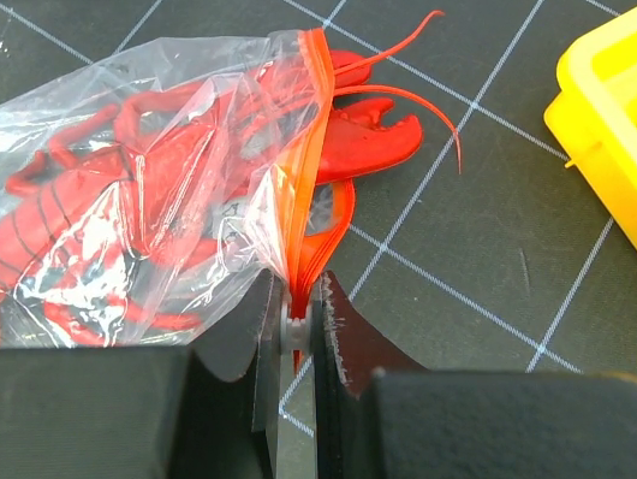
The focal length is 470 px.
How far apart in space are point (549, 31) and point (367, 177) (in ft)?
0.512

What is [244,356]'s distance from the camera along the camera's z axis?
0.262 feet

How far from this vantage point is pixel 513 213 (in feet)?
0.917

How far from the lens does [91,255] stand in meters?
0.241

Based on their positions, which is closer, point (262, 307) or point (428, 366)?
point (262, 307)

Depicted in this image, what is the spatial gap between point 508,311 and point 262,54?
209 millimetres

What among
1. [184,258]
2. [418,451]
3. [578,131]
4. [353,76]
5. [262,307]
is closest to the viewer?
[418,451]

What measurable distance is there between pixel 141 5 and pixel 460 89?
0.217 metres

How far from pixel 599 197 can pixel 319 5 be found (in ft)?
0.696

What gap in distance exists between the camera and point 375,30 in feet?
0.992

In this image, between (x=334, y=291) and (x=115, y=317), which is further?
(x=115, y=317)

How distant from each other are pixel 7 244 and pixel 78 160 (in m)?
0.060

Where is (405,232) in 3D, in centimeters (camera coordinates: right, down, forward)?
(5.1, -0.4, 27.7)

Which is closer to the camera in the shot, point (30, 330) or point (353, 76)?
point (30, 330)

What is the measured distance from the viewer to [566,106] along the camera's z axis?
0.260m

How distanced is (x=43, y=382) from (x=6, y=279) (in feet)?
0.837

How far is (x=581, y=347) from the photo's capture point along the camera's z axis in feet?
0.869

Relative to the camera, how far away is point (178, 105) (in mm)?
265

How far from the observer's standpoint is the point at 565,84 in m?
0.238

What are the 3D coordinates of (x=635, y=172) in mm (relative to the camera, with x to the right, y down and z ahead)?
(151, -32, 226)

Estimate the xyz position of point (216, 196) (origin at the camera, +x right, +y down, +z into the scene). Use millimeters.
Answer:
(-50, -21, 232)

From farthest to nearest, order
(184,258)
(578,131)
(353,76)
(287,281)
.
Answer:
(353,76), (578,131), (184,258), (287,281)

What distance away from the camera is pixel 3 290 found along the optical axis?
24.2 centimetres
